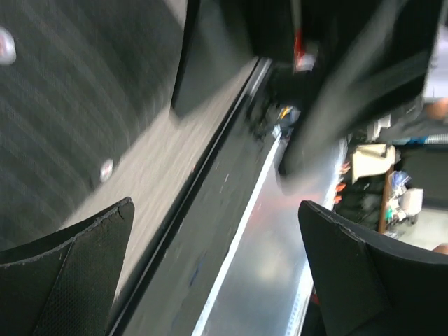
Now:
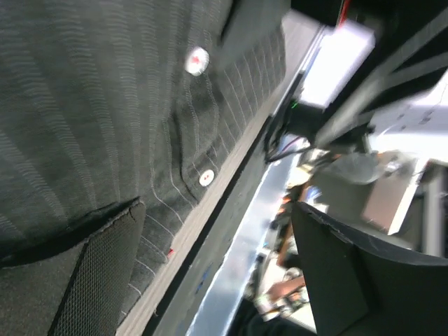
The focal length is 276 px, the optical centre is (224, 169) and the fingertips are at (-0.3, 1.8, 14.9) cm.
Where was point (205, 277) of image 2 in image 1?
[200, 266]
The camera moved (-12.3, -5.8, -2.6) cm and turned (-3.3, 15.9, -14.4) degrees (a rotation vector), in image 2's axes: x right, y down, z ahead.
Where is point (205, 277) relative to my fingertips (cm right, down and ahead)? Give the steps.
Match in image 1: (200, 266)
Lens distortion: small
Corrected for the turn = (200, 266) rotated by (3.3, -15.9, 14.4) degrees = (97, 236)
Disparity in x = 97 - 205 = -108 px
Pixels from centre = 97 - 224 = -127 px
Depth = (focal length · move right - pixels from centre · move ahead) / disparity = (276 · (-12.3) - (-127) · (-2.6)) / (-108) = (-3394.8 - 330.2) / (-108) = -3725 / (-108) = 34.5 cm
Right of the camera = (x - centre x) · depth / focal length = (205 - 224) · 34.5 / 276 = -2.4 cm
Down from the camera = (y - centre y) · depth / focal length = (277 - 169) · 34.5 / 276 = 13.5 cm
Offset = (right, down, depth) - fingertips = (-2.4, 13.5, 34.5) - (-0.3, 1.8, 14.9) = (-2.1, 11.7, 19.6) cm
Would the fingertips close on that exact spot? no
